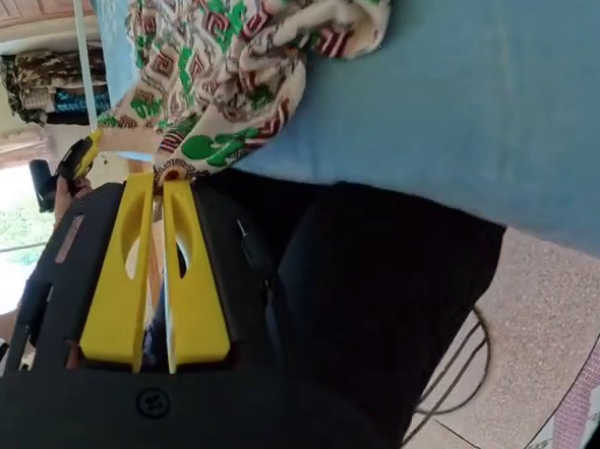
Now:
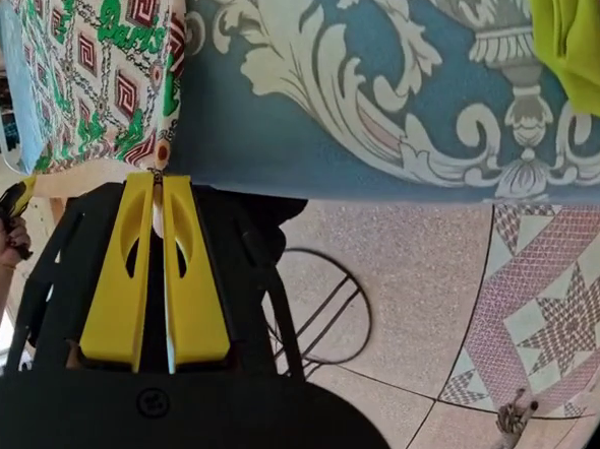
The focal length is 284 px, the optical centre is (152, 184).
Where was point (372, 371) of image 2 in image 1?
[463, 428]
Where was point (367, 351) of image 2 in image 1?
[467, 407]
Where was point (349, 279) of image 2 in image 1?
[480, 326]
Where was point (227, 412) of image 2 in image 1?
on the gripper
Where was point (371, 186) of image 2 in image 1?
moved
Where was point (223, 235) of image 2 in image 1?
on the gripper
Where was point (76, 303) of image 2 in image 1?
on the gripper
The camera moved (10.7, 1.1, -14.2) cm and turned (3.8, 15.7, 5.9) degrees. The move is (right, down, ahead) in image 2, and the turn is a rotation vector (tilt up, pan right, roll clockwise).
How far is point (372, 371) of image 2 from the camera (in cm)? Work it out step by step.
Match in image 1: (463, 428)
Lens distortion: too large to triangulate
Depth ≈ 52.2 cm
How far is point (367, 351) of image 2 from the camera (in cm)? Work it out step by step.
Match in image 1: (467, 407)
Lens distortion: too large to triangulate
Depth ≈ 54.0 cm
